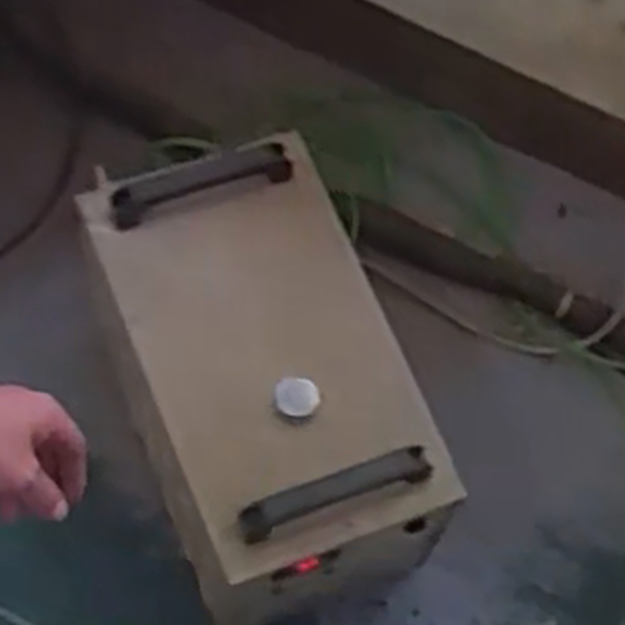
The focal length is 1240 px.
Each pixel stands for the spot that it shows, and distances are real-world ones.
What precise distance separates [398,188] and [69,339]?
532 millimetres

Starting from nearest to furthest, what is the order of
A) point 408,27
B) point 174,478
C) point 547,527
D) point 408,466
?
point 408,466
point 174,478
point 547,527
point 408,27

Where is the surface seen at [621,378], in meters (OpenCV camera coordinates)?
(0.422, 0.089, 1.682)

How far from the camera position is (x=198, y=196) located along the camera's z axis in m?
1.41

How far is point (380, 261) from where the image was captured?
1.75 m

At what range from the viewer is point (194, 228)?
54.53 inches

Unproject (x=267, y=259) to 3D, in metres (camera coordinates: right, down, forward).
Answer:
(-0.049, -0.057, 1.372)

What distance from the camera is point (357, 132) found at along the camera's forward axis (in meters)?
1.84

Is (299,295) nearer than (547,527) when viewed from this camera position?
Yes

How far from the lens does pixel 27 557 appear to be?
152.8 centimetres

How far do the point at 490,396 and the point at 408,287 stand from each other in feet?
0.64

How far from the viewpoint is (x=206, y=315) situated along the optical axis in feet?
4.39

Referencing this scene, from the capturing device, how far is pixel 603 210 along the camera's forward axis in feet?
5.90

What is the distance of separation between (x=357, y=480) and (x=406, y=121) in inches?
28.84

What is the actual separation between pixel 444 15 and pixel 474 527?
695 mm

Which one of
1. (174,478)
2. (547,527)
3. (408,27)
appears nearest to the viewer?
(174,478)

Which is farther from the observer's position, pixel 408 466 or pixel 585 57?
pixel 585 57

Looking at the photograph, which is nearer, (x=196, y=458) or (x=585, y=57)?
(x=196, y=458)

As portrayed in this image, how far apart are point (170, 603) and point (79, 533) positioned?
14.5cm

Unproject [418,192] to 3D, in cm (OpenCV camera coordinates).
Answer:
(15.3, -17.2, 182.1)

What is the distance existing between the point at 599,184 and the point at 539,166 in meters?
0.09

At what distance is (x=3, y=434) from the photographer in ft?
2.33

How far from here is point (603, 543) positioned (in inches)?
62.89
